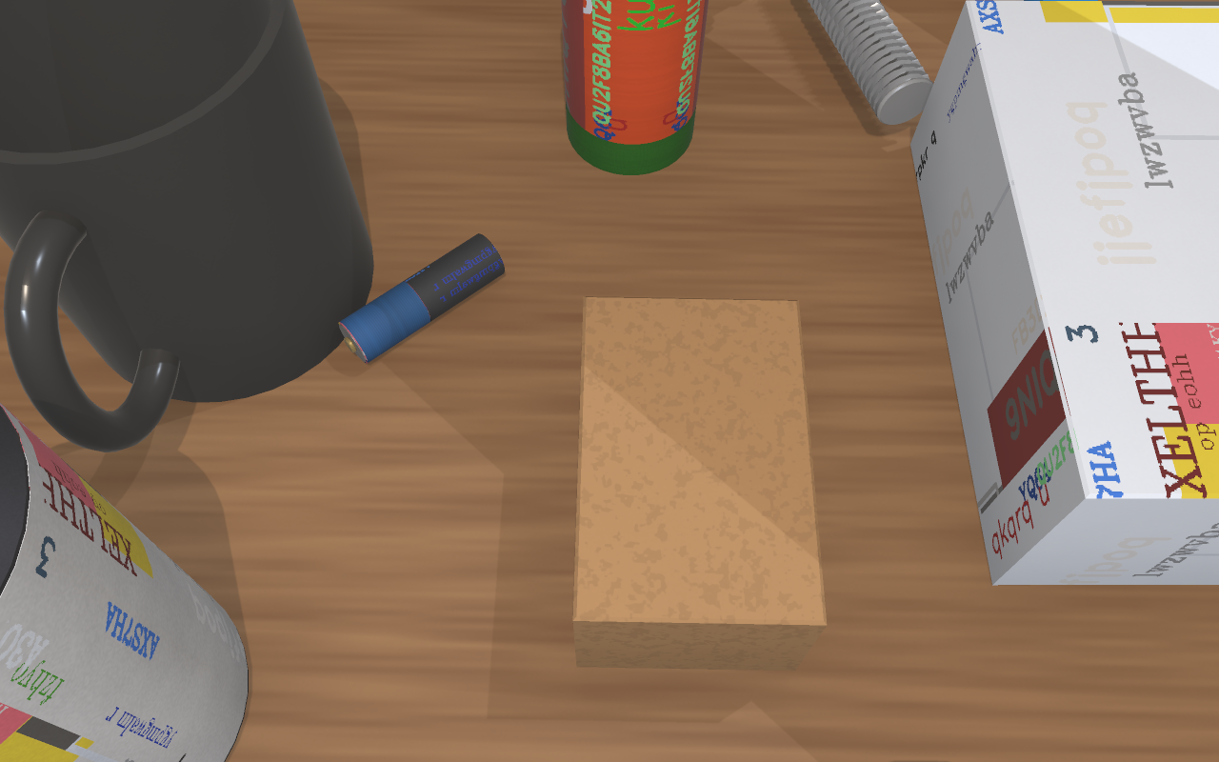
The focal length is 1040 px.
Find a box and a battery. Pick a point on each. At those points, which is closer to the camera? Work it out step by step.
Box: at (695, 487), depth ≈ 24.0 cm
Battery: at (421, 298), depth ≈ 30.0 cm
Compare the depths: 24.0 < 30.0
Closer: box
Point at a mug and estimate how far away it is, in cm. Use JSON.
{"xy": [172, 211], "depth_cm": 22.9}
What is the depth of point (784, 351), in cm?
25.8
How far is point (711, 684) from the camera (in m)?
0.261
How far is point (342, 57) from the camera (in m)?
0.364
